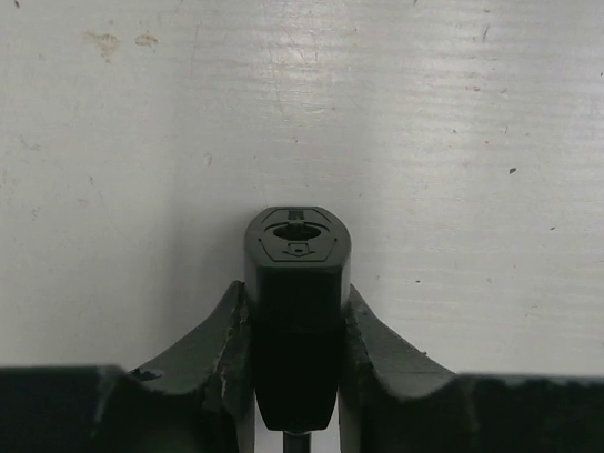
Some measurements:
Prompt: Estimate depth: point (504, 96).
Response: Approximately 14.8 cm.

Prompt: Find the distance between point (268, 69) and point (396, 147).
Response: Approximately 5.0 cm.

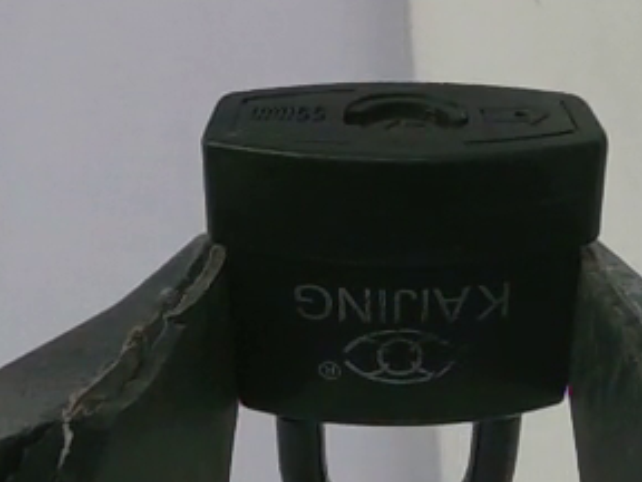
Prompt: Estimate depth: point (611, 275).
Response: Approximately 12.0 cm.

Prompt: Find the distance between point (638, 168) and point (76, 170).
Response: Approximately 42.9 cm.

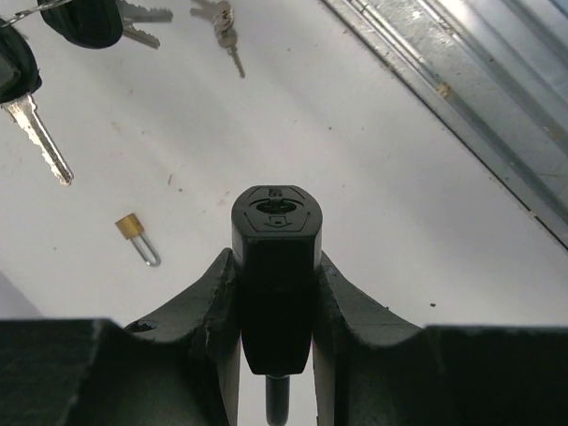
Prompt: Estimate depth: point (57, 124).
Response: Approximately 44.1 cm.

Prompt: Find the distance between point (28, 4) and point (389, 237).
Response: Approximately 44.3 cm.

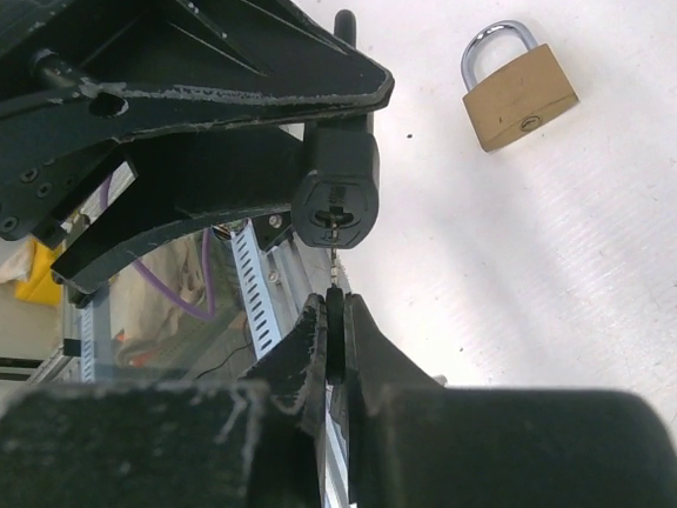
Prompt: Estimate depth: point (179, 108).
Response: Approximately 12.4 cm.

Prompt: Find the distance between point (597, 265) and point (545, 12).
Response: Approximately 19.6 cm.

